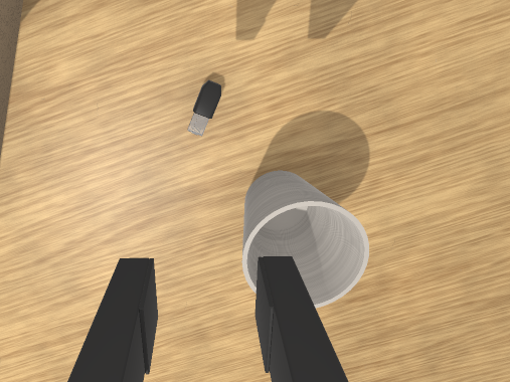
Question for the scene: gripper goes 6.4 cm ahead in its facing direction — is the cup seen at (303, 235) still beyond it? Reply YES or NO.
YES.

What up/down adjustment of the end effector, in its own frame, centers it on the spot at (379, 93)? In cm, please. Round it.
Up 3 cm.

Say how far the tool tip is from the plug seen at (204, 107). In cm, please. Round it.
About 16 cm.

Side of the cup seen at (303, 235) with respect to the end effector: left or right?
Right.

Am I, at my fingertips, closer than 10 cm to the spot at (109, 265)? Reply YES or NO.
NO.

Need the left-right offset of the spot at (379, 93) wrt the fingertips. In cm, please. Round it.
Right 13 cm.

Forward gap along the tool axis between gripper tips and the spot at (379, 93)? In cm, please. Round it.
About 18 cm.

